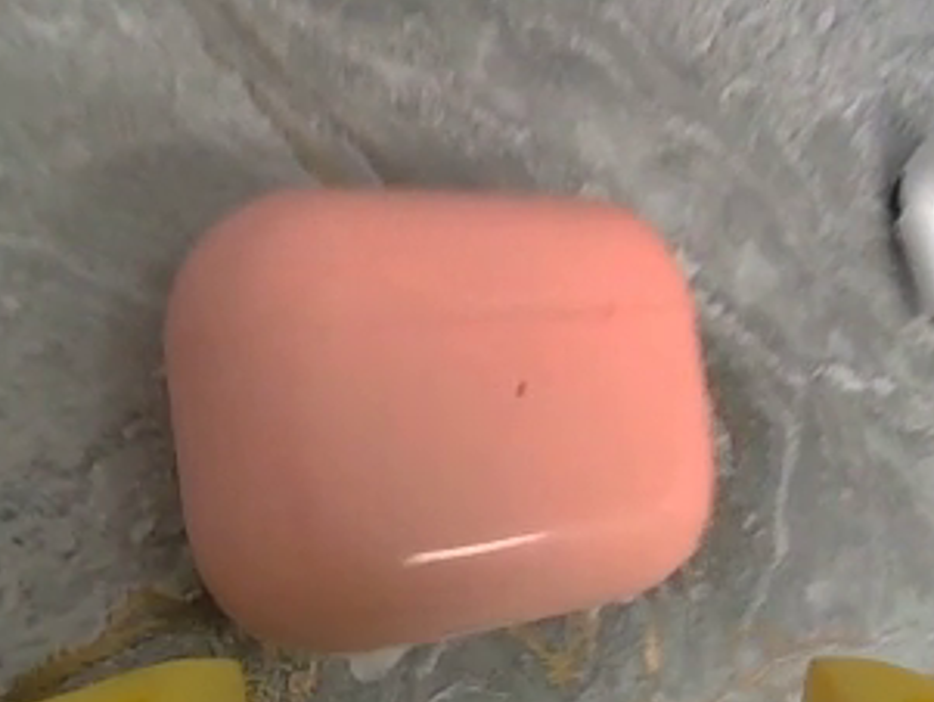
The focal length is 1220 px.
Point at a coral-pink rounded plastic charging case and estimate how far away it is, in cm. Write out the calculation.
Location: (439, 411)
Edge pixels: (411, 193), (470, 633)
Apparent size = sqrt((470 - 411)^2 + (633 - 193)^2) = 444 px
Actual size ≈ 4.3 cm
Distance = focal length * actual size / apparent size = 1220 * 4.3 / 444 = 11.8 cm
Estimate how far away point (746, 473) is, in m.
0.162
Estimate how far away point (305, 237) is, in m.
0.112
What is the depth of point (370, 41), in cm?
14.5
